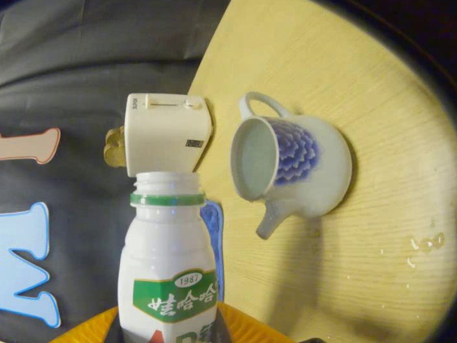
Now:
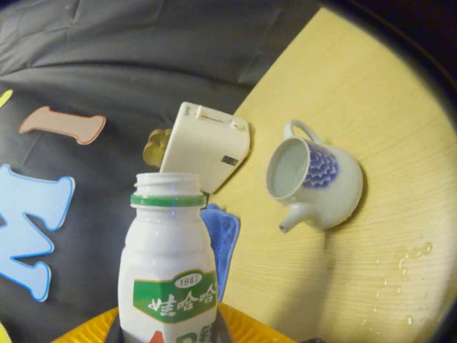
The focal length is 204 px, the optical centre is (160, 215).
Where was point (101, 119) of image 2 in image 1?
[55, 132]
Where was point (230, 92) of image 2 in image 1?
[178, 70]
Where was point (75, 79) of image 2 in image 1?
[17, 98]
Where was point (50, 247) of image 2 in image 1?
[45, 275]
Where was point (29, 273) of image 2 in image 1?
[36, 304]
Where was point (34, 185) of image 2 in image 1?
[9, 220]
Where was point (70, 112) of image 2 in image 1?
[22, 134]
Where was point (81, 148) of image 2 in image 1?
[43, 168]
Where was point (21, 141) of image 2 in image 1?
out of view
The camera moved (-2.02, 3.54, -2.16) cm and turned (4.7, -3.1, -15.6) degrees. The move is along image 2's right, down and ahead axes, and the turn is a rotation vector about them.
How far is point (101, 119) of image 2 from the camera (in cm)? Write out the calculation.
In image 1: (55, 132)
Lens distortion: too large to triangulate
Depth by eye ≈ 53.1 cm
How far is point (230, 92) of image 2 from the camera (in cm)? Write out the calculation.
In image 1: (178, 70)
Lens distortion: too large to triangulate
Depth by eye ≈ 51.7 cm
